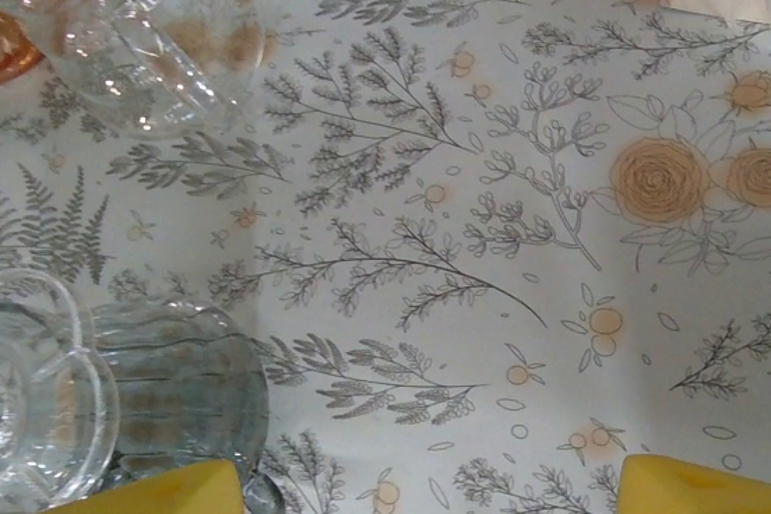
Sideways move to line up with the dripper at column 98, row 388, please. Answer in m.
Maybe 0.09 metres to the left.
How deep is the dripper at column 98, row 388 relative to the fingertips, in the gripper's pointing direction (m)?
Close to 0.06 metres.
